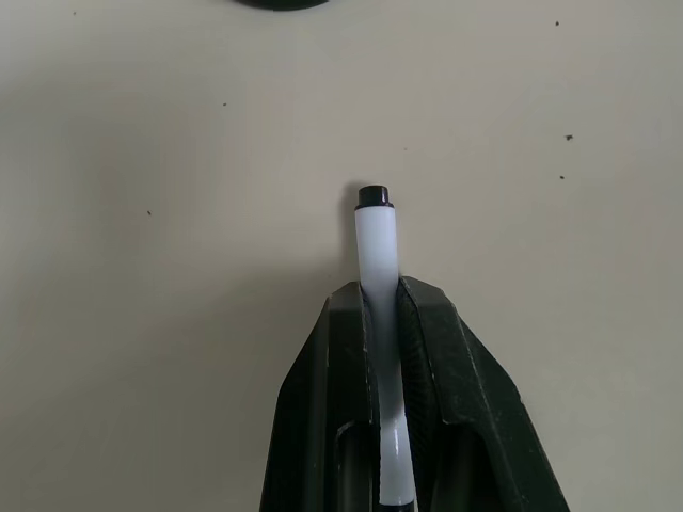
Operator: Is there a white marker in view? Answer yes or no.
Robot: yes
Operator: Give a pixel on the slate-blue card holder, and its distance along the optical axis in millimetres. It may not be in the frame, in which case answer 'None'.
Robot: None
